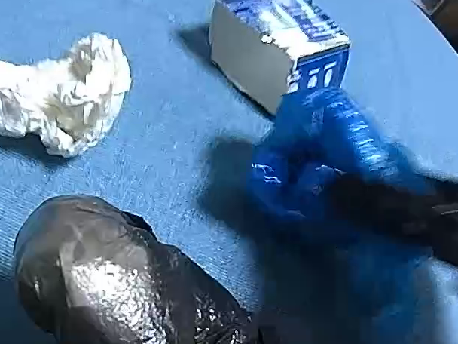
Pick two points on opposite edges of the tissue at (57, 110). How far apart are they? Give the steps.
Real size ≈ 4.4 cm
Opposite edges: (46, 59), (69, 158)
Size in pixels = sqrt((69 - 46)^2 + (158 - 59)^2) = 102 px
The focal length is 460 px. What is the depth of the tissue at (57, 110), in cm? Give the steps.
Distance = focal length * real size / size in pixels = 460 * 4.4 / 102 = 19.8 cm
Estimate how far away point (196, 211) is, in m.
0.214
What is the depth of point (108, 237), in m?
0.096
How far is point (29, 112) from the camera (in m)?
0.180
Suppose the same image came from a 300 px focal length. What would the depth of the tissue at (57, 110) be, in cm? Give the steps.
Distance = focal length * real size / size in pixels = 300 * 4.4 / 102 = 12.9 cm
